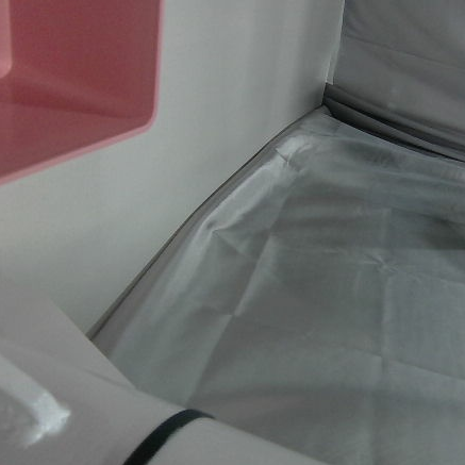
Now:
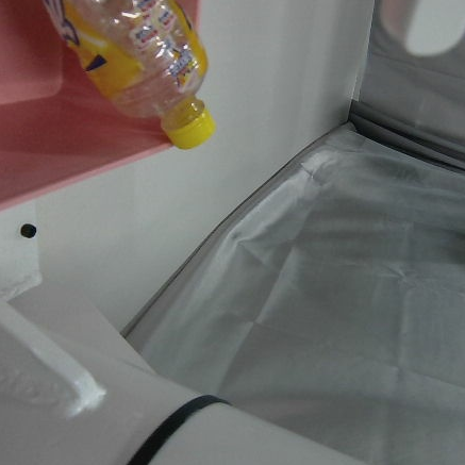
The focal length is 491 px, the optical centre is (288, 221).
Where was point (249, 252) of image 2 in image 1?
[225, 242]
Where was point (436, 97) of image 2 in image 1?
[411, 80]
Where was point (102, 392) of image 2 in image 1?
[66, 413]
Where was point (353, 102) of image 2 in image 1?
[327, 85]
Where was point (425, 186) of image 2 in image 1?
[401, 171]
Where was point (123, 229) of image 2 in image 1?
[90, 221]
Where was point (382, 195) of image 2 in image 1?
[359, 180]
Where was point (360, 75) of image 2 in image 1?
[334, 57]
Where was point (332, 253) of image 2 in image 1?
[310, 241]
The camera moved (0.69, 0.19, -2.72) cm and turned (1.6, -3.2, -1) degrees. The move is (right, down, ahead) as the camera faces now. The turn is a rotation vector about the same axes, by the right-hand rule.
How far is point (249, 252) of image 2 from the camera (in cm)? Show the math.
Same point in image 1: (225, 242)
Lens distortion: small
Corrected for the turn = (225, 242) rotated by (-1.6, 3.2, 1) degrees = (252, 255)
Shift in x = 252 - 249 = 3 px, too small to triangulate
Depth by eye ≈ 73.5 cm
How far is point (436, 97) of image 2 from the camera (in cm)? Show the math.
Same point in image 1: (411, 80)
Lens distortion: small
Corrected for the turn = (411, 80) rotated by (-1.6, 3.2, 1) degrees = (442, 95)
Shift in x = 442 - 436 = 6 px, too small to triangulate
Depth by eye ≈ 126.0 cm
